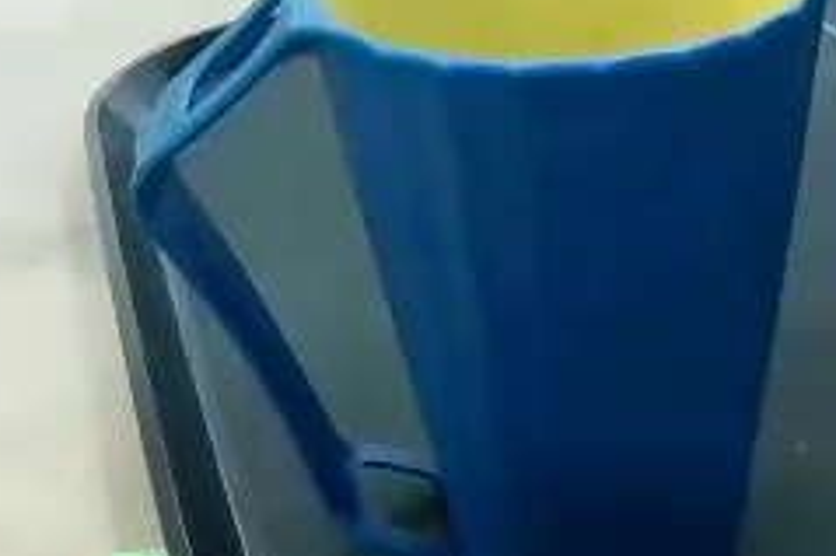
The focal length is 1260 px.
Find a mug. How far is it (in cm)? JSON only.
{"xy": [561, 260], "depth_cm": 17.1}
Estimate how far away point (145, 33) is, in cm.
47.4
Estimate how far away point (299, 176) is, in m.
0.367
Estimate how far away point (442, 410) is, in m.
0.201
